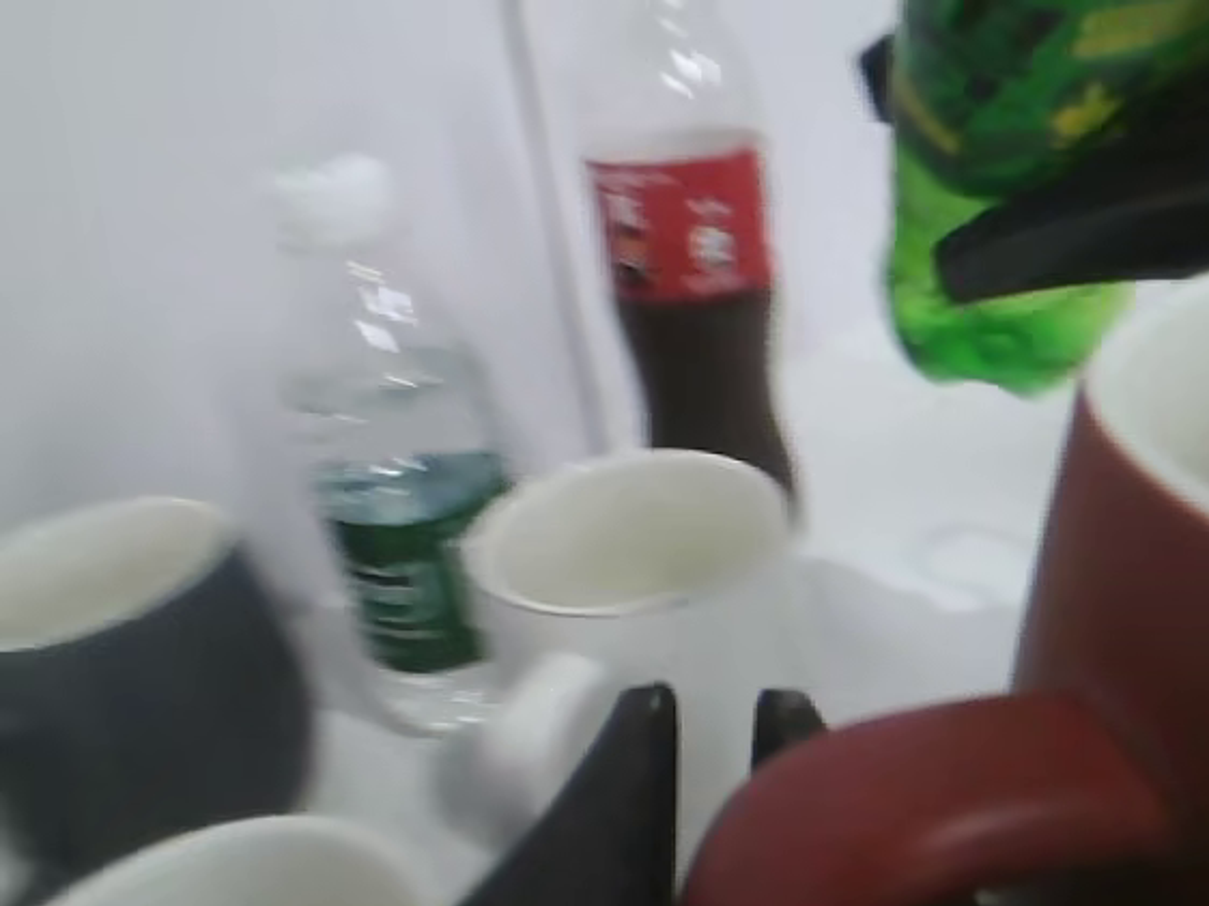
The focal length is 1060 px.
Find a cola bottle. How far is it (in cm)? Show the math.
Position in the image: (672, 123)
Endpoints: (607, 254), (766, 240)
Size in pixels = √((766 − 607)² + (254 − 240)²) = 160 px
Physical size ≈ 5.4 cm
Depth = focal length × physical size ÷ size in pixels = 1060 × 5.4 ÷ 160 = 35.8 cm
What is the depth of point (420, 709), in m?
0.332
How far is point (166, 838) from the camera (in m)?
0.280
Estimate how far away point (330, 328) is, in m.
0.300
